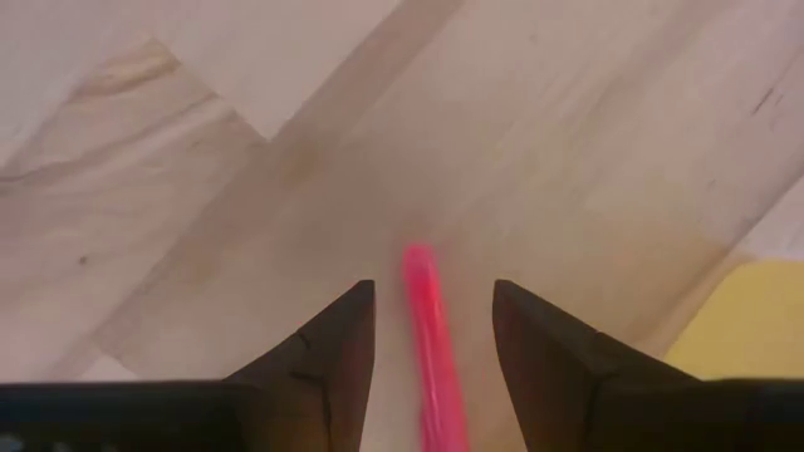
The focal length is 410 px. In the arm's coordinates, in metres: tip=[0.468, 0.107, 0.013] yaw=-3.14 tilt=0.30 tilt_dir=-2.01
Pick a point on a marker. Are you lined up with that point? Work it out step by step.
Marker: at (427, 329)
Going straight down, the gripper lands at: (426, 283)
Gap right in the picture ≈ 0.001 m
Gap up in the picture ≈ -0.014 m
Picture right, in the arm's axes = (cos(yaw), sin(yaw)) = (cos(-3.14), sin(-3.14)) = (-1.000, -0.002)
Picture up, in the arm's axes = (-sin(yaw), cos(yaw)) = (0.002, -1.000)
Move = gap right * picture right + gap up * picture up = 0.001 * (-1.000, -0.002) + (-0.014) * (0.002, -1.000) = (-0.001, 0.014) m
Target = tip + move = (0.468, 0.107) + (-0.001, 0.014) = (0.467, 0.121) m
Length of the move = sqrt((-0.001)^2 + 0.014^2) = 0.014 m
Lined up (within 0.02 m)? 0.014 < 0.02, so yes
